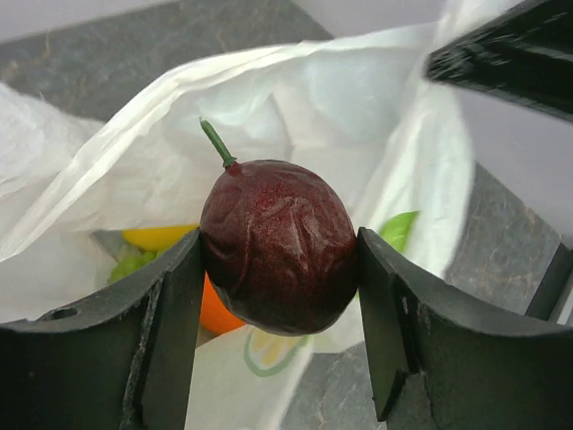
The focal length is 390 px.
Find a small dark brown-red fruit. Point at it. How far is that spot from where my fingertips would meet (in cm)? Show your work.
Where the fingertips would meet: at (283, 239), depth ≈ 14.9 cm
Small dark brown-red fruit: at (280, 256), depth ≈ 12.1 cm
Ahead = object depth − fingertip depth = 12.1 − 14.9 = -2.8 cm
Right of the fingertips ≈ -0.1 cm
Down from the fingertips ≈ 0.2 cm
Straight-line distance = √(ahead² + right² + down²) = √((-2.8)² + (-0.1)² + 0.2²) = 2.8 cm
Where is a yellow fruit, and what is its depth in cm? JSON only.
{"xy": [152, 238], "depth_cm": 34.5}
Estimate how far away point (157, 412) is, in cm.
8.7
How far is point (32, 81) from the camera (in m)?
0.475
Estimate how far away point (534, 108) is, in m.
0.179
